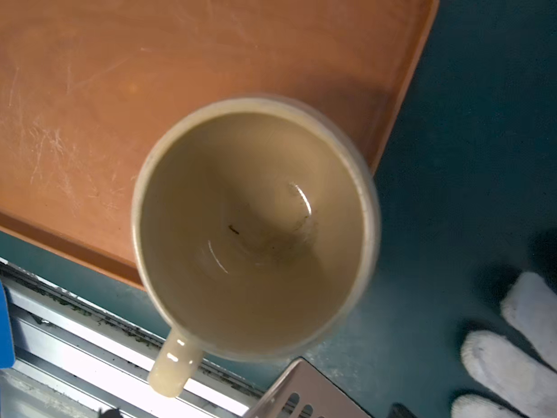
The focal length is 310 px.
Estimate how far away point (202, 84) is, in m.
0.184
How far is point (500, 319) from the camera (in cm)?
18.1
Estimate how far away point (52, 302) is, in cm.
22.4
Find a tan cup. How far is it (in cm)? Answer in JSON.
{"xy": [256, 223], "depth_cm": 18.4}
